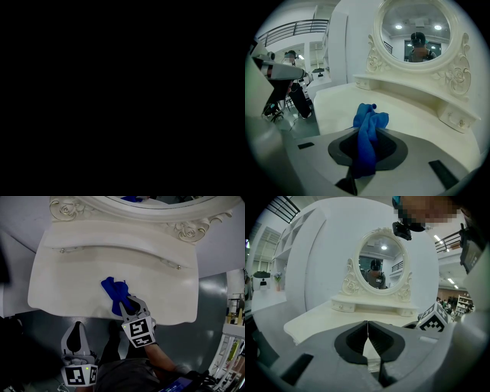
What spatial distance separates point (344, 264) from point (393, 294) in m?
0.524

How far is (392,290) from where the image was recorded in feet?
1.644

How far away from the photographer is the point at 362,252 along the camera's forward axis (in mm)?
455

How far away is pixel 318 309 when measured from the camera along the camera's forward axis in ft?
1.138

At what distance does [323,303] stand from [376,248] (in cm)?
71.8

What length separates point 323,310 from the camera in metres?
0.353

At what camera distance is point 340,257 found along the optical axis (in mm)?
456

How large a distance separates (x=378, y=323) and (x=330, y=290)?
0.567 meters

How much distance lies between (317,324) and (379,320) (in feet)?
1.192

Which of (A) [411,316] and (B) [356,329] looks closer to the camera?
(B) [356,329]

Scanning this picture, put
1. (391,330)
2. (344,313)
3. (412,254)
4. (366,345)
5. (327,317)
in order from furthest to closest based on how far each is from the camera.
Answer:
(412,254) > (344,313) > (327,317) > (366,345) > (391,330)

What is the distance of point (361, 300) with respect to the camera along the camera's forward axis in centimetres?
43.7

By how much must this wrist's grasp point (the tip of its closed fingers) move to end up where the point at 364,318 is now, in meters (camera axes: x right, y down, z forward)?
(-0.029, 0.117, 0.254)

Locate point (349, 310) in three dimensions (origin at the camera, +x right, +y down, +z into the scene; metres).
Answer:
(-0.135, 0.132, 0.401)

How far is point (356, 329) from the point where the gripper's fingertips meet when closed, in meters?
0.044

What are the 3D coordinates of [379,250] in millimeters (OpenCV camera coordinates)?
(104, -406, 479)

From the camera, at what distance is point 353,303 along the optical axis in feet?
1.262

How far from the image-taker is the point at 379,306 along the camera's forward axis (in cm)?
51.6

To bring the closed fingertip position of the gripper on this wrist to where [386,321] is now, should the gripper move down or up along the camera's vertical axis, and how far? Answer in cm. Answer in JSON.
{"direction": "down", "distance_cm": 13.8}

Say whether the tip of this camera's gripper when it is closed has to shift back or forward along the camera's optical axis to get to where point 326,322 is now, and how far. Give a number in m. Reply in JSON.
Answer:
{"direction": "forward", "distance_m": 0.145}

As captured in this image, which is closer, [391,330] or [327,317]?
[391,330]

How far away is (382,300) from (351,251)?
0.526m

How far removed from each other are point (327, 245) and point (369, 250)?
0.457 meters

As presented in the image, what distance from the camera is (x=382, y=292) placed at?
1.626ft

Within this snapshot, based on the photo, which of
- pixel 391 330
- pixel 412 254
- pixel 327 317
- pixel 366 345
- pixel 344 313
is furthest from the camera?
pixel 412 254

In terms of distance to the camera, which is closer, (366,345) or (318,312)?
(366,345)

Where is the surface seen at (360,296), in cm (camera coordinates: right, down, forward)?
(-7.2, 3.1, 50.5)
